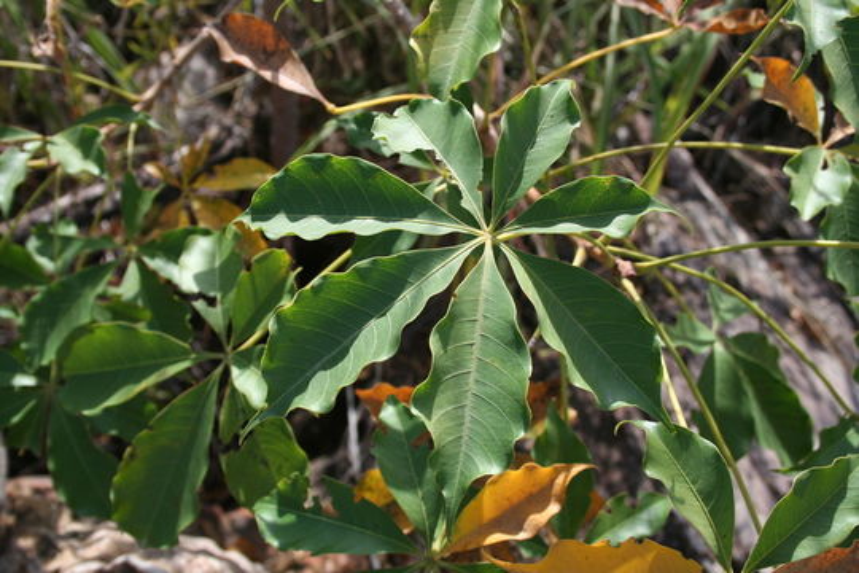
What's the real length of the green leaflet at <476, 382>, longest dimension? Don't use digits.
Eleven centimetres
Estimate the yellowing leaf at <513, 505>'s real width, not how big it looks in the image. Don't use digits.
Three centimetres
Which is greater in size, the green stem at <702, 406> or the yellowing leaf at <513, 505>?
The green stem
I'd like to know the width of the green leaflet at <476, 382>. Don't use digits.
Four centimetres
